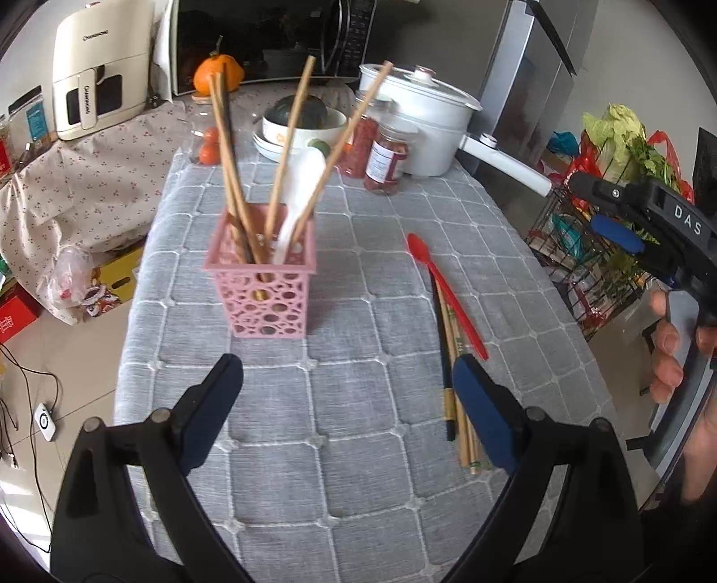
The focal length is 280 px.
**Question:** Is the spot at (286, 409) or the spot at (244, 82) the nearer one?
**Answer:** Comparing the spot at (286, 409) with the spot at (244, 82), the nearer to the camera is the spot at (286, 409).

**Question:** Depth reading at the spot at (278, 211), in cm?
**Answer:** Along the camera's viewing axis, the spot at (278, 211) is 21.1 centimetres out.

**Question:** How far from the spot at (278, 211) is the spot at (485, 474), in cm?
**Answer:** Straight-line distance, the spot at (485, 474) to the spot at (278, 211): 29.6 centimetres.

